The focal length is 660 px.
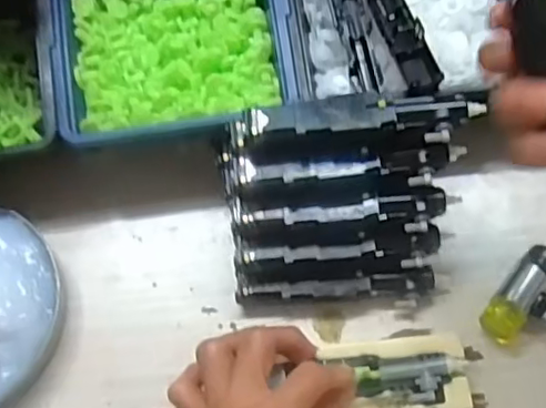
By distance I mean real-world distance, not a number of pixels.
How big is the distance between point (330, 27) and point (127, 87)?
0.447ft

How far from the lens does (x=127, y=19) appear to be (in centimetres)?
46.2

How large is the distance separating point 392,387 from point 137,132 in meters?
0.220

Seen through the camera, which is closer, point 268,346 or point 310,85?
point 268,346

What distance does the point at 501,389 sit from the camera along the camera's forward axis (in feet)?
1.226

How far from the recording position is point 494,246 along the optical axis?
1.358ft

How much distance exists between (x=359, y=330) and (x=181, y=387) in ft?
0.377

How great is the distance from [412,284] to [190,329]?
140 millimetres

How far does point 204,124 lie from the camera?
0.416 meters

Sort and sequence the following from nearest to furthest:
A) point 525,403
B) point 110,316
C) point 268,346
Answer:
1. point 268,346
2. point 525,403
3. point 110,316

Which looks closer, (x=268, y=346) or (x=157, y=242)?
(x=268, y=346)

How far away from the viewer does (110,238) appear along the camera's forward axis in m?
0.445

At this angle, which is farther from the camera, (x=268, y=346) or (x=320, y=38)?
(x=320, y=38)

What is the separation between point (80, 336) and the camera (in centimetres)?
41.2

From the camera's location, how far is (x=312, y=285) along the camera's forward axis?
1.295ft

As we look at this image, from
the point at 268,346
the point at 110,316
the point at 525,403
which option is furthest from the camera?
the point at 110,316

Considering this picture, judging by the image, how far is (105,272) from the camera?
0.431 m

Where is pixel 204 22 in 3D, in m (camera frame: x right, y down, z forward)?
(-0.043, -0.117, 0.454)

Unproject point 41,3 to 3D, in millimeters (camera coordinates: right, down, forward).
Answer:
(-142, -122, 445)

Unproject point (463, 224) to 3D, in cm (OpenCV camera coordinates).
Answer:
(12.6, 1.4, 42.7)

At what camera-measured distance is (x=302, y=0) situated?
0.449 m

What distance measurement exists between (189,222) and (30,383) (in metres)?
0.137

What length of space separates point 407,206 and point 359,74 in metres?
0.097
